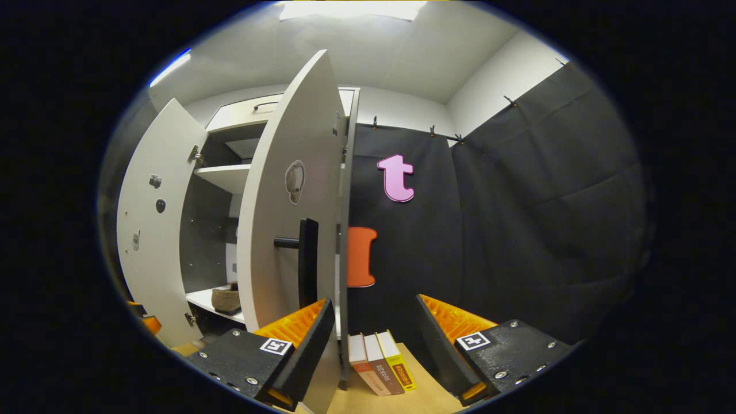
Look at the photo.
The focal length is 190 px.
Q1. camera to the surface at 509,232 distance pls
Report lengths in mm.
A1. 566

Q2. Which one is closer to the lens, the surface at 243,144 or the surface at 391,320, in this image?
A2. surface at 243,144

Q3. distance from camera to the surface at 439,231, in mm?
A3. 767

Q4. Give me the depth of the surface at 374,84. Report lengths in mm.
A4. 1577

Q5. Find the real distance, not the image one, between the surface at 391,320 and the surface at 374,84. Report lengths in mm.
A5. 2324

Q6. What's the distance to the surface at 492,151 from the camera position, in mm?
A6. 681

